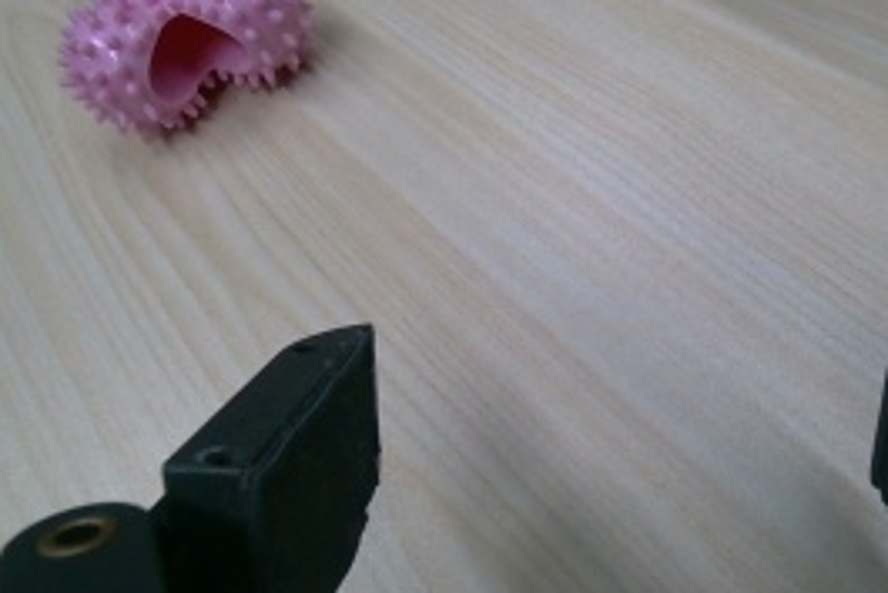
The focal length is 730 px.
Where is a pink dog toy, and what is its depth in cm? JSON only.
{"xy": [192, 21], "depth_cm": 17.4}
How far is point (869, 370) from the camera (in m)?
0.125
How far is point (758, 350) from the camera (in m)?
0.130
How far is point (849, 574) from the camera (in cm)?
11.1
